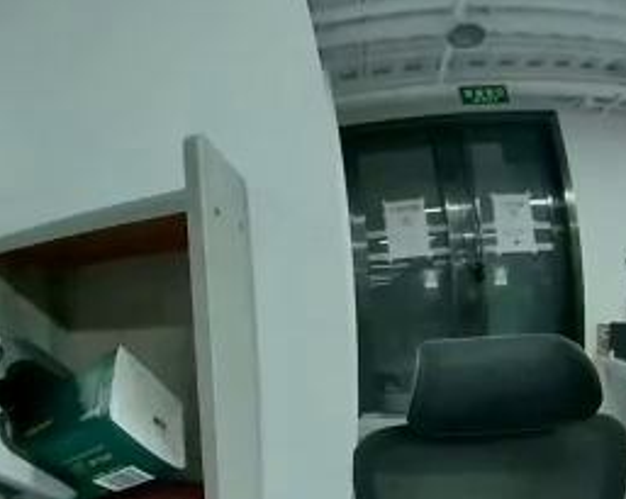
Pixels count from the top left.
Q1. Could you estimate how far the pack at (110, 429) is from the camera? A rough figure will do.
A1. About 20 centimetres.

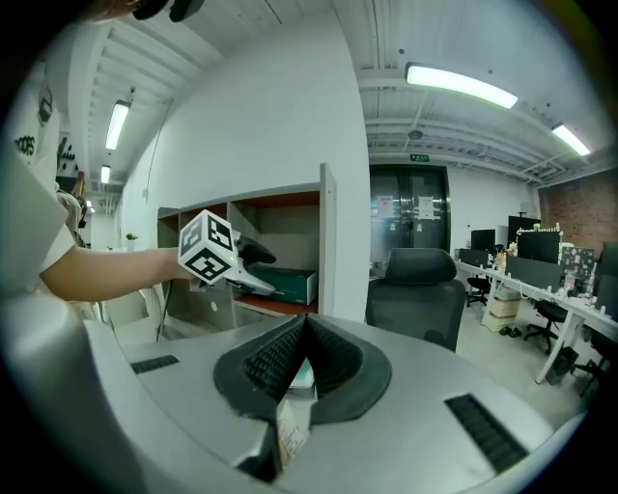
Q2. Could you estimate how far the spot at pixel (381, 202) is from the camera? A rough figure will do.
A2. About 279 centimetres.

